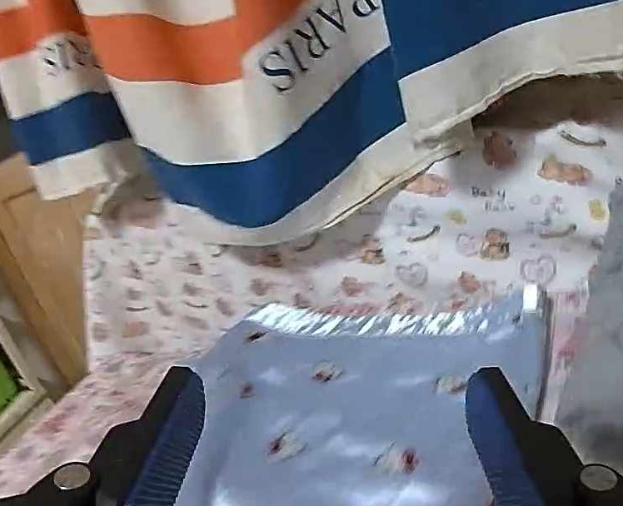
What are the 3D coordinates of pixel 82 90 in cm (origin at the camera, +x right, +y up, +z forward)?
(-26.1, 18.2, 51.8)

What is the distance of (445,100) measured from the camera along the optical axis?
331 mm

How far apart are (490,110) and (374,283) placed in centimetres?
22.4

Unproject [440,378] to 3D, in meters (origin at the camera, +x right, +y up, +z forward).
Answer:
(0.099, -0.097, 0.378)

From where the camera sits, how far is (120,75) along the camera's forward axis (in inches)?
17.31

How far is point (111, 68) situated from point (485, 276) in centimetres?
41.8

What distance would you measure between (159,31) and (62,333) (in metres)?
1.21

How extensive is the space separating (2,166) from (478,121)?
45.99 inches

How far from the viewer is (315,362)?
1.468 feet

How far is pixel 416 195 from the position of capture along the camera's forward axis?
1.528ft

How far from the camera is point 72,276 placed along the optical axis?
1196 mm

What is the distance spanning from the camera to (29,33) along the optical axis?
1.669 ft

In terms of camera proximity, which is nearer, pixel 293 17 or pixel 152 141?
pixel 293 17

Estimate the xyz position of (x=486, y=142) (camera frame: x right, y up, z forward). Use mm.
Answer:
(150, 95, 415)

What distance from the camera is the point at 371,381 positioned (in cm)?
40.4

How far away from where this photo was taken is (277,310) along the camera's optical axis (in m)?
0.52

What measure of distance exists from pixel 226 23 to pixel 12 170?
3.065ft

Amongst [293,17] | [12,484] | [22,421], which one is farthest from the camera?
[22,421]

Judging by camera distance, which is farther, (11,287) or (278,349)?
(11,287)

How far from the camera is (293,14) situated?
0.37 meters

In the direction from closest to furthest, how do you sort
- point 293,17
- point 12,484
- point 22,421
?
point 293,17, point 12,484, point 22,421

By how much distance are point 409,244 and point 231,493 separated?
0.975 feet

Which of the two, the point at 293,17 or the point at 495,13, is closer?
the point at 495,13
